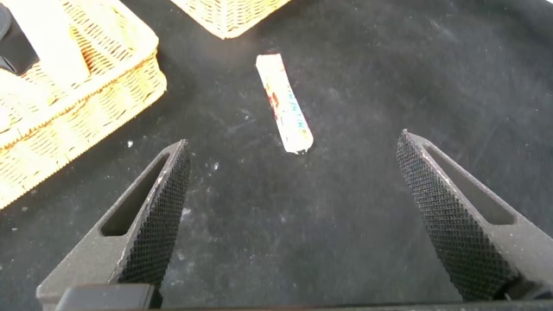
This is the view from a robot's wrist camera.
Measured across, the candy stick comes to 2.9 cm.
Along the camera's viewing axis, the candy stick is 31.4 cm out.
